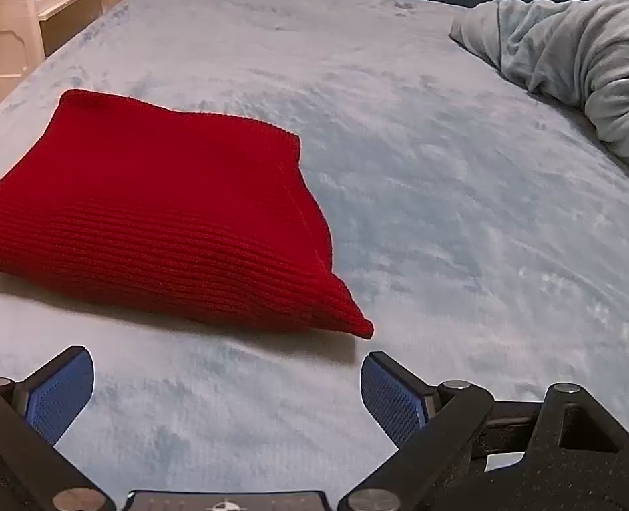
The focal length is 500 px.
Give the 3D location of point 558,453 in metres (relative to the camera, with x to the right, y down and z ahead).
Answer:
(0.040, 0.031, 0.068)

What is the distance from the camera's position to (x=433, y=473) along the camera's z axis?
0.068m

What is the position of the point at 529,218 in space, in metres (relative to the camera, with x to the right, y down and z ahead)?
(0.262, -0.043, 0.565)

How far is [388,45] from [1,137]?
767mm

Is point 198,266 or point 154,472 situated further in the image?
point 198,266

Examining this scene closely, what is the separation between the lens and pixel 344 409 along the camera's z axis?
352 millimetres

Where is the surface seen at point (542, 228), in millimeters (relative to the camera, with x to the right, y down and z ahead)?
(274, -29, 552)

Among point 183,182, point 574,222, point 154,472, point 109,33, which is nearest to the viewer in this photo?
point 154,472

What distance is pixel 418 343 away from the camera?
407 mm

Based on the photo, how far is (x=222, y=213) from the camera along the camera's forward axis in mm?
366

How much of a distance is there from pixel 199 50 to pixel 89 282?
0.621m

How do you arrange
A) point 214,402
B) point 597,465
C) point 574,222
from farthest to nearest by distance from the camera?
1. point 574,222
2. point 214,402
3. point 597,465

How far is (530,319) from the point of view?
0.443 metres

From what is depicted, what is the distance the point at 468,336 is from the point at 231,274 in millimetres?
214

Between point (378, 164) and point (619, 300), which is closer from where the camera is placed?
point (619, 300)

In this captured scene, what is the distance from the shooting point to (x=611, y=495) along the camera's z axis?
57 mm

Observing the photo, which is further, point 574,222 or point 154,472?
point 574,222

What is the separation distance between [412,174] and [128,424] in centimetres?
43.1

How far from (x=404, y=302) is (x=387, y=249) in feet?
0.227

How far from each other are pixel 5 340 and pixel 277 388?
0.216m

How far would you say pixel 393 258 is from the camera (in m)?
0.482

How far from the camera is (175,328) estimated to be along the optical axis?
0.378 m

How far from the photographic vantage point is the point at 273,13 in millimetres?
1060
